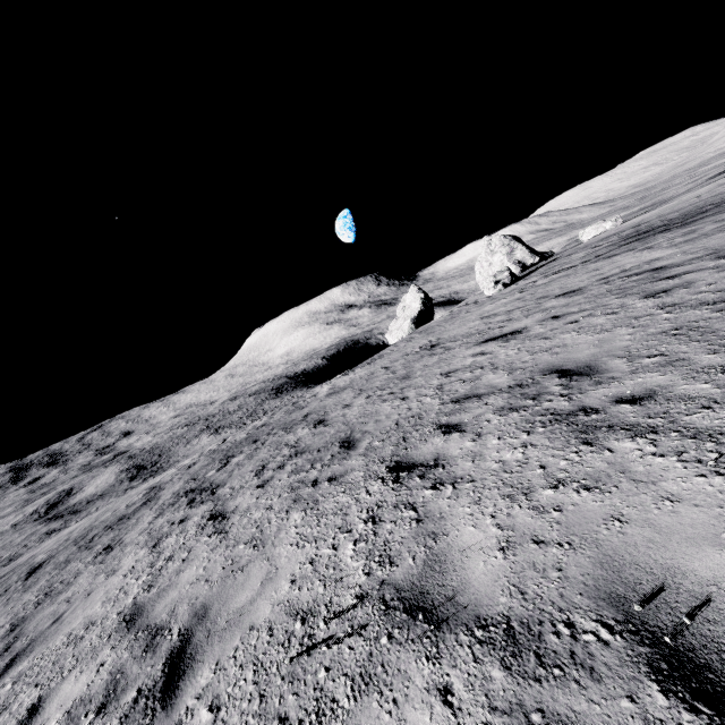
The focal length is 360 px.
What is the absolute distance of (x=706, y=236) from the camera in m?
9.16

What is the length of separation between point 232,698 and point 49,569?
10.4 meters

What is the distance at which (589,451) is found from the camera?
347 centimetres

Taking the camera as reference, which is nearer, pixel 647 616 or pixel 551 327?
pixel 647 616

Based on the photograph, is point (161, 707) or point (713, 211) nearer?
point (161, 707)

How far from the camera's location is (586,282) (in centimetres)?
1106

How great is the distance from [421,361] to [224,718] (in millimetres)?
10133

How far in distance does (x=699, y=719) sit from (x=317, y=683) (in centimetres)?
220

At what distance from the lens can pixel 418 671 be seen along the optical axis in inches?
92.2

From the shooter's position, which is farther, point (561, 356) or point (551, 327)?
point (551, 327)

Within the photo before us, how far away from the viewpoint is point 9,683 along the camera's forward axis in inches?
187

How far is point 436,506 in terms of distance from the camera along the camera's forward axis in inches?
151

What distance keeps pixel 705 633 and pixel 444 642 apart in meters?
1.42

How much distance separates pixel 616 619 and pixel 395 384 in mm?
8413

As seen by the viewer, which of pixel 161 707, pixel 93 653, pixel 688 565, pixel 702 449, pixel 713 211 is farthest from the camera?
pixel 713 211

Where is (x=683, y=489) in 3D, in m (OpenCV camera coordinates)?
(2.32, 0.92, 2.62)

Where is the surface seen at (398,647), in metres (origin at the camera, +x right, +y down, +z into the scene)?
(0.25, 2.02, 2.56)

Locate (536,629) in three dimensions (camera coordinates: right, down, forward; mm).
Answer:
(1070, 1641, 2230)

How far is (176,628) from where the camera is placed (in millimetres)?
4031

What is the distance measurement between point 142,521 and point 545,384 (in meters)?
10.3

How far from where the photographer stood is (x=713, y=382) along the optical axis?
11.6ft

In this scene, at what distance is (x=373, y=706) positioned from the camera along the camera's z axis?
2.28m

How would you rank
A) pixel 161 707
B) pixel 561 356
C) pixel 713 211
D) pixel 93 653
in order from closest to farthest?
pixel 161 707, pixel 93 653, pixel 561 356, pixel 713 211
